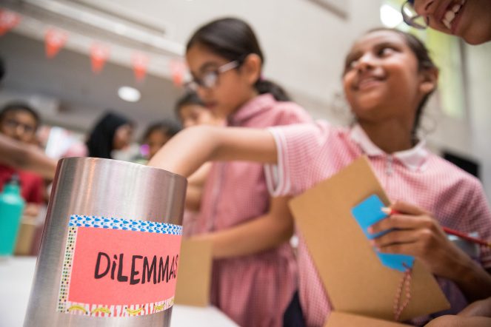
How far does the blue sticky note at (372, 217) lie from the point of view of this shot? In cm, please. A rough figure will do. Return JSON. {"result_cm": 47}
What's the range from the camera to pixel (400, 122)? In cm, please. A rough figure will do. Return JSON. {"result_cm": 64}
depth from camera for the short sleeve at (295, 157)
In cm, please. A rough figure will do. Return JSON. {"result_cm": 61}
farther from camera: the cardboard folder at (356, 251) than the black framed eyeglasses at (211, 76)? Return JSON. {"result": false}
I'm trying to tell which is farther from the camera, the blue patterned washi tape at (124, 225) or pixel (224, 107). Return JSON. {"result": "pixel (224, 107)"}
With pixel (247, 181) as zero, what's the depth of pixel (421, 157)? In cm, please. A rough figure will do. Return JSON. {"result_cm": -14}
